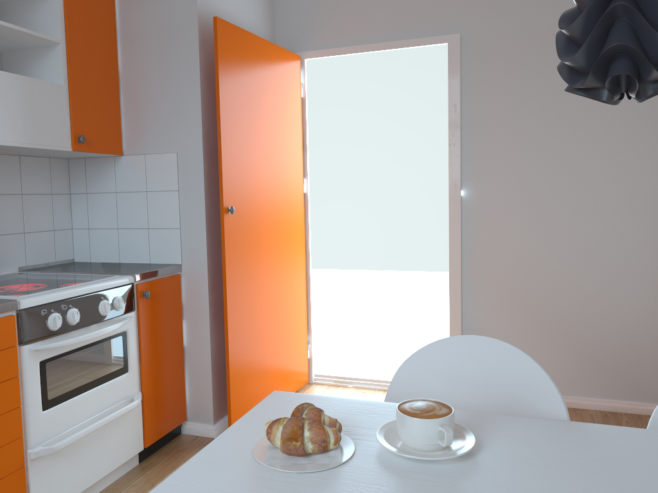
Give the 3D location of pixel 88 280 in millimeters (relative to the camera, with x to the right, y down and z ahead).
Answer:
(-911, 166, 2320)

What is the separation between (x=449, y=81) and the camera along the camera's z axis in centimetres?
317

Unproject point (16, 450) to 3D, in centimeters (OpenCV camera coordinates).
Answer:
(-99, 70, 190)

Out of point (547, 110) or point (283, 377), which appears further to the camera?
point (283, 377)

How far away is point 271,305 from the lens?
10.3ft

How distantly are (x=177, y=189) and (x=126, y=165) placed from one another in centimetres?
32

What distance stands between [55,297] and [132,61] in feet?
4.39

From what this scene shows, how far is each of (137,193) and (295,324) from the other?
3.96 feet

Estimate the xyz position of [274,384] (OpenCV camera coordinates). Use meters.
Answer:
(-0.21, 0.81, 3.18)

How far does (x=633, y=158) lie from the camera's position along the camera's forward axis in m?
2.92

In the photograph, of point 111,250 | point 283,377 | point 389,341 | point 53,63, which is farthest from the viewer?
point 389,341

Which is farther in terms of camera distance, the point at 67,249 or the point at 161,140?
the point at 67,249

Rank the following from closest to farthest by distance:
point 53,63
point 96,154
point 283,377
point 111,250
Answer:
point 53,63, point 96,154, point 111,250, point 283,377

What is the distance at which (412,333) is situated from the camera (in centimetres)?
925

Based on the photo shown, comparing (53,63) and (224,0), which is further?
(224,0)

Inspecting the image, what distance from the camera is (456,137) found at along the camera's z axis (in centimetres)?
318

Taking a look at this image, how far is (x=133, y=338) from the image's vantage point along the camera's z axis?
2.48 meters

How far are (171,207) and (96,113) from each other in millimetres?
559

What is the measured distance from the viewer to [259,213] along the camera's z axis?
9.86ft

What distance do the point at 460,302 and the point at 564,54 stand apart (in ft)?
8.61

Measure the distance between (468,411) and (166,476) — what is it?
1782 millimetres

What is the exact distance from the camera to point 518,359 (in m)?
1.18

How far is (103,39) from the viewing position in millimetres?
2744
